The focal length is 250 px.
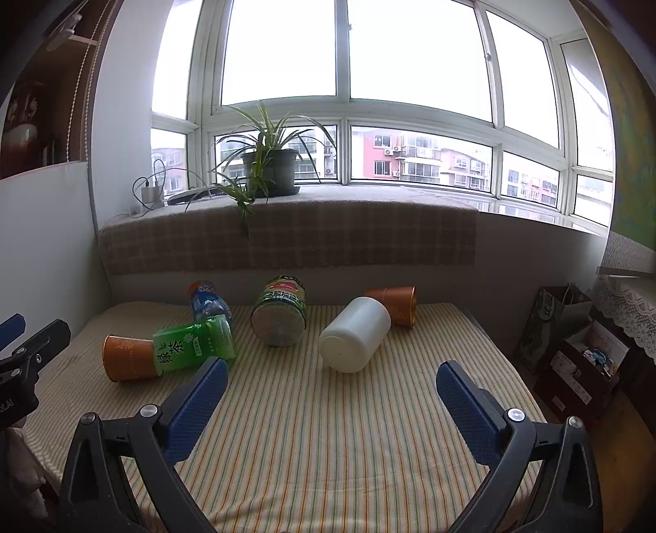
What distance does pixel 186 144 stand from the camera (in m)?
0.96

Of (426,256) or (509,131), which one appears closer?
(426,256)

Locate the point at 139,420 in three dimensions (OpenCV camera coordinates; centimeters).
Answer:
(-6.1, 4.4, 5.5)

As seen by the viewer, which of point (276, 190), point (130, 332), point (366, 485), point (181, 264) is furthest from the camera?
point (276, 190)

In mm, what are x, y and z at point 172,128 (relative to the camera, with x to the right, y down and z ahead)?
(-671, -660, 774)

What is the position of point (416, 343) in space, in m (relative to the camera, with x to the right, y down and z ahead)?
(0.141, 0.099, 0.387)

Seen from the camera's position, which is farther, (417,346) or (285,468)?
(417,346)

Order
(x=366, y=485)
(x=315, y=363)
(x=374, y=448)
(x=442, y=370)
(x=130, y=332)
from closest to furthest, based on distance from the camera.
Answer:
1. (x=442, y=370)
2. (x=366, y=485)
3. (x=374, y=448)
4. (x=315, y=363)
5. (x=130, y=332)

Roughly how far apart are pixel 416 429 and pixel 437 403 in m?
0.05

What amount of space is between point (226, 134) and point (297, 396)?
4.122ft

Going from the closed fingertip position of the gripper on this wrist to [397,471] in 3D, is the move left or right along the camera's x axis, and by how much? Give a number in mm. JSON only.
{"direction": "right", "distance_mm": 67}

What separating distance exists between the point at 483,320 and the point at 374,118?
1021mm

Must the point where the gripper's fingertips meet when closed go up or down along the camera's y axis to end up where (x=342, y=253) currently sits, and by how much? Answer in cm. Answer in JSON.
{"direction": "up", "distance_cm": 9.6}

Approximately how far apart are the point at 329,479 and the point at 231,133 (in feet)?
4.44

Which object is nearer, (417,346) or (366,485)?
(366,485)

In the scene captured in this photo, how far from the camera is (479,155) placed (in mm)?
1143

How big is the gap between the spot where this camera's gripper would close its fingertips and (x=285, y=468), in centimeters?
17.2

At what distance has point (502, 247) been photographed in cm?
51.4

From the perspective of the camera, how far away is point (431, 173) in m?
1.20

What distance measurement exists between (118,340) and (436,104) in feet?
5.15

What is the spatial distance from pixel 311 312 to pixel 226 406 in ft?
0.83

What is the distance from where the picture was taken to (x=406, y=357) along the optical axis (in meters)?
0.36

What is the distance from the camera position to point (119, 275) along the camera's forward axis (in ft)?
1.68

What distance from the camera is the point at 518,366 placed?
2.018 feet

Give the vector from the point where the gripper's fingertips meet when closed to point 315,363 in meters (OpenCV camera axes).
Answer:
(-0.022, 0.079, 0.223)

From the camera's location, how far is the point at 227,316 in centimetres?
38.3

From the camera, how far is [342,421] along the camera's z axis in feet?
0.85
